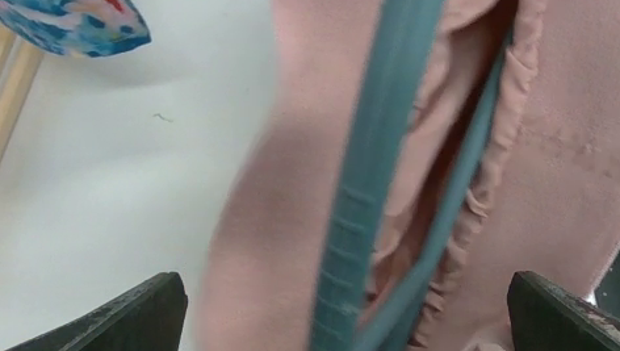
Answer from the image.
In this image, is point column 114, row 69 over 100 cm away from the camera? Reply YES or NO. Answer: NO
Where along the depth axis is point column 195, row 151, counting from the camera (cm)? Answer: Close to 45.8 cm.
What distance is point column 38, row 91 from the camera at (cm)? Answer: Looks like 49.8 cm.
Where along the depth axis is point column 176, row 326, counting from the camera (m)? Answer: 0.146 m from the camera.
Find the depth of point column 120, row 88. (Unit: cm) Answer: It's 48.8 cm away.
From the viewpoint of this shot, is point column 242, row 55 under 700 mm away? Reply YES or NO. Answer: YES
